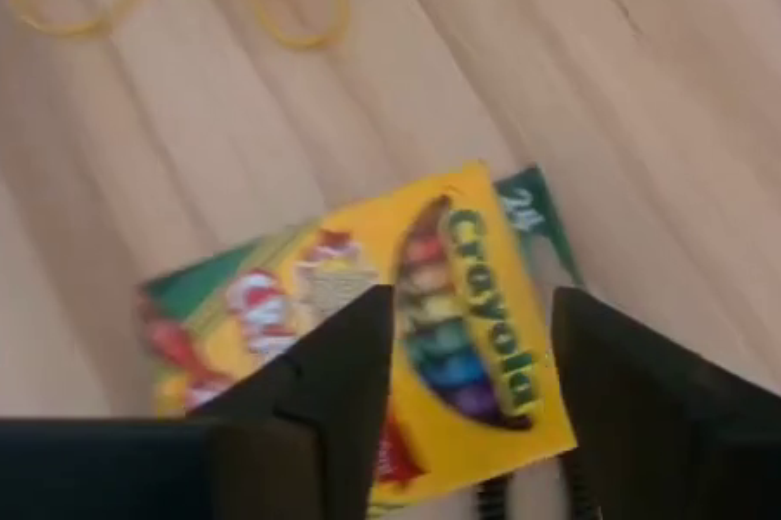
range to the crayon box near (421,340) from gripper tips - 2.8 centimeters.
